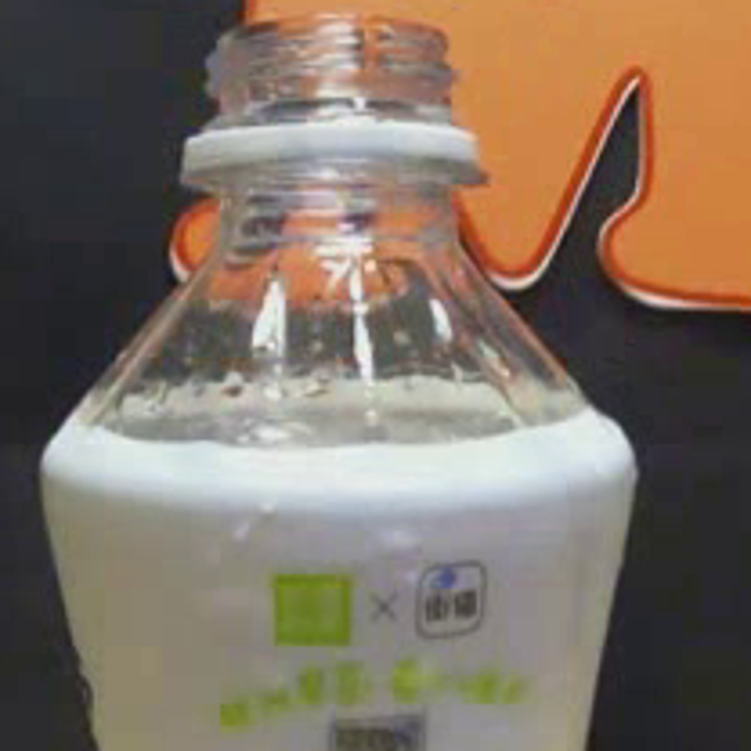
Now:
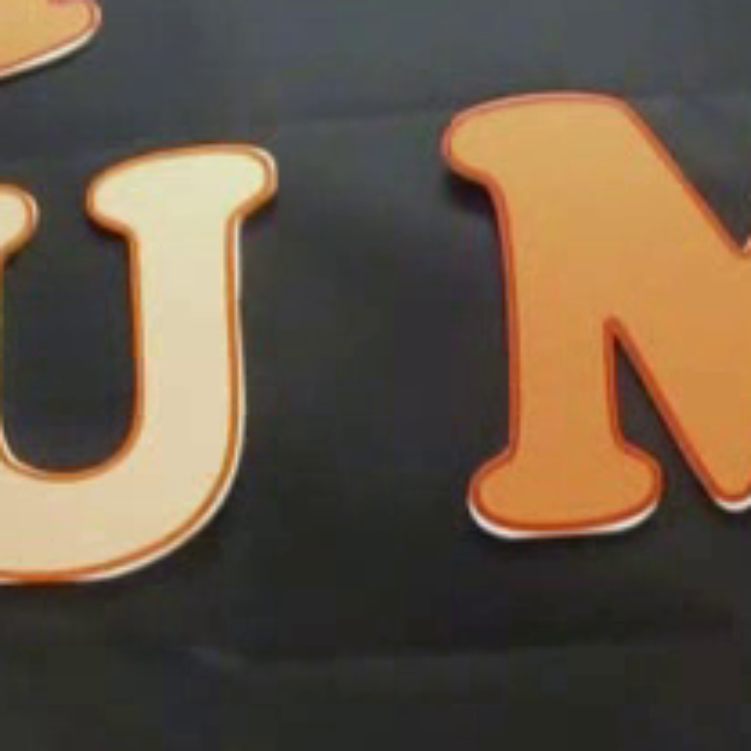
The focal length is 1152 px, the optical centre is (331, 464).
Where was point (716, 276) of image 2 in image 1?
[511, 9]
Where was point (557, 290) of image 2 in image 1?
[307, 4]
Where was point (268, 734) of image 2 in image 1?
out of view
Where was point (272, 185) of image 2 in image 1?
out of view
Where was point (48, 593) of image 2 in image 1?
out of view
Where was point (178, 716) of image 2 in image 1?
out of view
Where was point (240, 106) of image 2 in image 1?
out of view
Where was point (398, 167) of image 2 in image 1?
out of view
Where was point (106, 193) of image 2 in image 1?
out of view
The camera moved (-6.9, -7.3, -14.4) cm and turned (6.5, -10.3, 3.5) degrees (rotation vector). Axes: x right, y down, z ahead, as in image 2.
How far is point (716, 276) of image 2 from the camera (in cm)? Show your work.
Match in image 1: (511, 9)
Lens distortion: too large to triangulate
Estimated depth ~ 69.0 cm
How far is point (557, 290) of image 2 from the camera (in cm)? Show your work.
Match in image 1: (307, 4)
Lens distortion: too large to triangulate
Estimated depth ~ 69.5 cm
